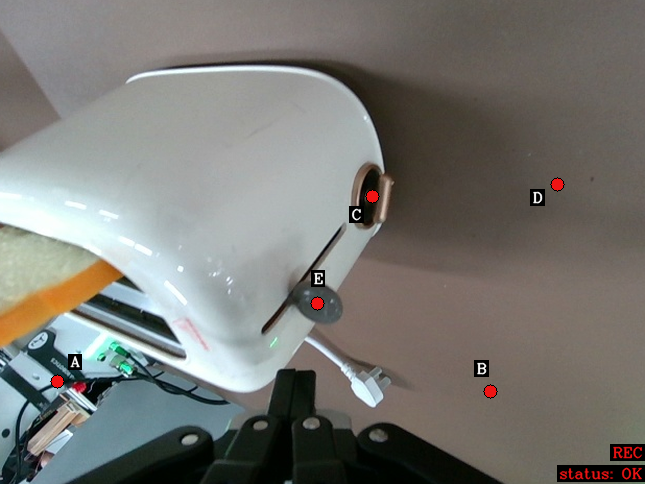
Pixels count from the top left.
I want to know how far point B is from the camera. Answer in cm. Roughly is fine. 38
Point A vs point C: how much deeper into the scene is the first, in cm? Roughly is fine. 53
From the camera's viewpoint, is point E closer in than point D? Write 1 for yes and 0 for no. 1
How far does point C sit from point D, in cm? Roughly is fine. 10
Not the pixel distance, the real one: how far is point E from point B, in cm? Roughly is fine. 29
